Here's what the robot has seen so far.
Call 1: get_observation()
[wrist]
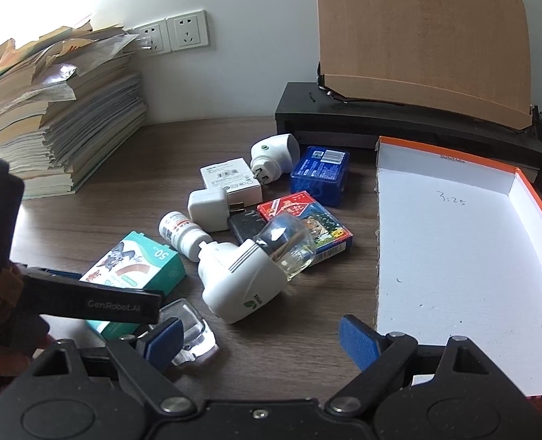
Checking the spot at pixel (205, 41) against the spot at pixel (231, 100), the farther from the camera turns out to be the spot at pixel (231, 100).
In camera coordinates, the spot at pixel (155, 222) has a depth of 33.4 cm.
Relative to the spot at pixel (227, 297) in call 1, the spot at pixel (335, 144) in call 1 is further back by 25.3 cm.
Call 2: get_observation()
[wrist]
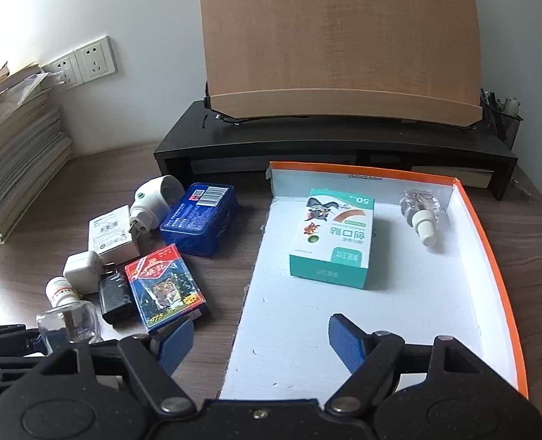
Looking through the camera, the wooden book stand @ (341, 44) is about 31.9 cm away.
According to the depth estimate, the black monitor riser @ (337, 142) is 32.1 cm from the camera.
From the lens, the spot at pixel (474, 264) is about 23.6 cm away.
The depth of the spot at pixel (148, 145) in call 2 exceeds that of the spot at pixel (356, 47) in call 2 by 22.5 cm.
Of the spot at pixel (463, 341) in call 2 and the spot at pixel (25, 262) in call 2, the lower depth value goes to the spot at pixel (463, 341) in call 2.
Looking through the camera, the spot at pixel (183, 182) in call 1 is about 40.3 cm away.
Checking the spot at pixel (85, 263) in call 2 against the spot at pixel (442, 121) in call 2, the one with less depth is the spot at pixel (85, 263) in call 2.
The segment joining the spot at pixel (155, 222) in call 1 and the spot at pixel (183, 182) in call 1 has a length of 9.1 cm.
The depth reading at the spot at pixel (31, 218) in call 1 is 38.4 cm.
